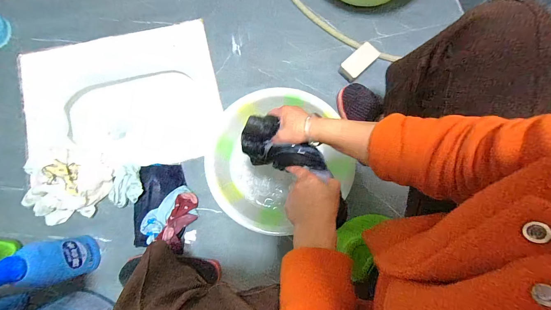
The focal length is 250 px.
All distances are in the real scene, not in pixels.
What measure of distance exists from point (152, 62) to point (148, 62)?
0.037 feet

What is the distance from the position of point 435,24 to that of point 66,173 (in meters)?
1.168

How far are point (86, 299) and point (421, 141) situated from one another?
2.529 ft

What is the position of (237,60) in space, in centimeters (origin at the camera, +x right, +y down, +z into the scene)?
(-11.8, -29.2, 78.4)

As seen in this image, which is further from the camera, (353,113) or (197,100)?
(197,100)

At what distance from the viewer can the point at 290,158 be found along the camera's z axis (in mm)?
461

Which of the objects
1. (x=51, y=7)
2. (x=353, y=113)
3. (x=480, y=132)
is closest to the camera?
(x=480, y=132)

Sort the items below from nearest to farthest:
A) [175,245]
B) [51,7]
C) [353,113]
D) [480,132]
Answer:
1. [480,132]
2. [175,245]
3. [353,113]
4. [51,7]

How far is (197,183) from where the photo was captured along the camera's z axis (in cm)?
70.4

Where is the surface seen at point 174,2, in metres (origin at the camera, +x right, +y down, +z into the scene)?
(-0.334, -0.507, 0.841)

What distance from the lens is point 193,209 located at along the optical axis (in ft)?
2.224

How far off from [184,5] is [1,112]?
24.92 inches

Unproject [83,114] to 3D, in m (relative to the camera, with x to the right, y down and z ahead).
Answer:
(-0.669, -0.143, 0.884)

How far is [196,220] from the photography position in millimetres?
676

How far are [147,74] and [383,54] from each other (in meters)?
0.754

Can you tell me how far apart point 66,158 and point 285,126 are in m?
0.601

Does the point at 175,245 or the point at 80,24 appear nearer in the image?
the point at 175,245

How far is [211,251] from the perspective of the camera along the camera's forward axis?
663mm

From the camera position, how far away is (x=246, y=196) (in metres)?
0.682

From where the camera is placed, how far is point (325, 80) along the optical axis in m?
0.785

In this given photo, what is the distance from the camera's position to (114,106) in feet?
3.002

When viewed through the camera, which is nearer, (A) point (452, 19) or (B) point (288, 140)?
(B) point (288, 140)

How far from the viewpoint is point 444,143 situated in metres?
0.303
